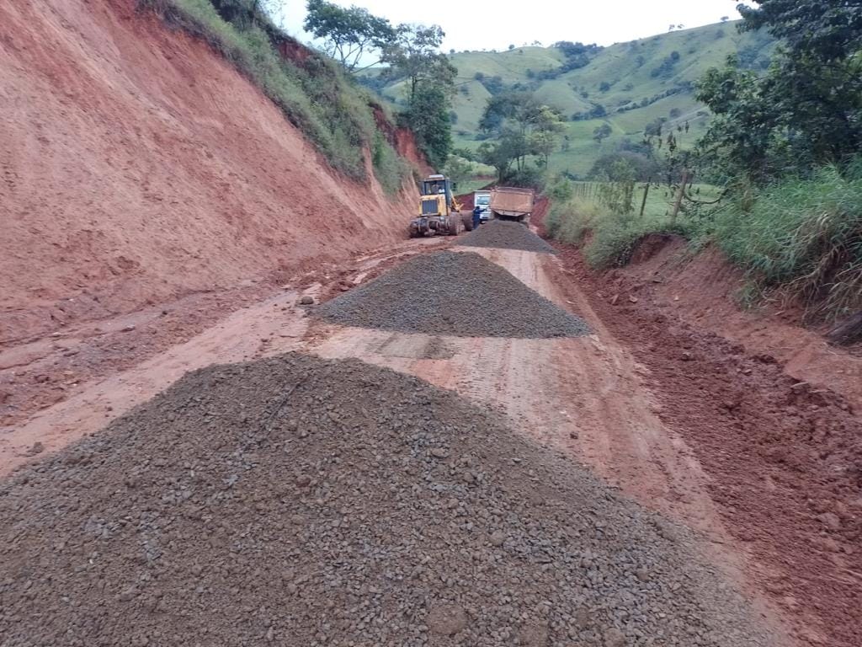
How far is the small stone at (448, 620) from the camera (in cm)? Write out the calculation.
Endpoints: (425, 620), (466, 620)
Physical size ≈ 20.3 cm
Size in pixels = 466 - 425 = 41 px
Focal length ≈ 520 px
Distance from the camera = focal length × physical size / size in pixels = 520 × 20.3 / 41 = 257.5 cm
